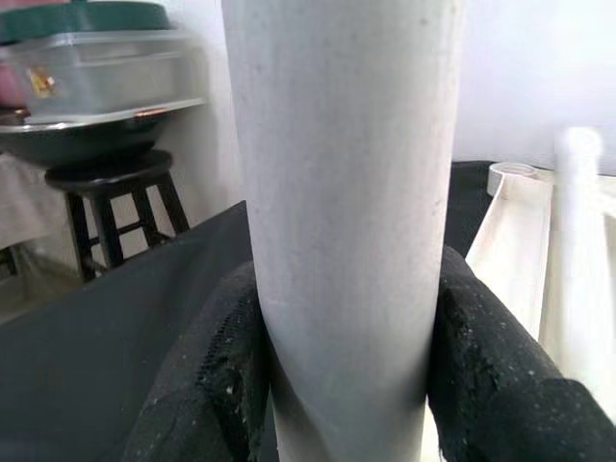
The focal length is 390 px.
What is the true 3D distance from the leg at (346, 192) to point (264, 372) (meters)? ~0.040 m
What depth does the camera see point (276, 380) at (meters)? ~0.074 m
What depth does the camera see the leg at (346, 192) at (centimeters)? ~5.4 cm
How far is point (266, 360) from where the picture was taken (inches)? ~2.9 in
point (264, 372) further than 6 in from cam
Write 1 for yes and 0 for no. 0
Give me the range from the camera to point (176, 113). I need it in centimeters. ~98.4 cm
